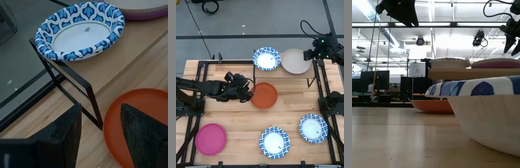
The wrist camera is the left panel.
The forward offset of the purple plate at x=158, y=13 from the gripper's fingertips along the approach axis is 0.250 metres.
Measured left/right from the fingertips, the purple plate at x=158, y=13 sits 0.134 metres right.
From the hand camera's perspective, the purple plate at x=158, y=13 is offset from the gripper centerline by 0.089 metres up.
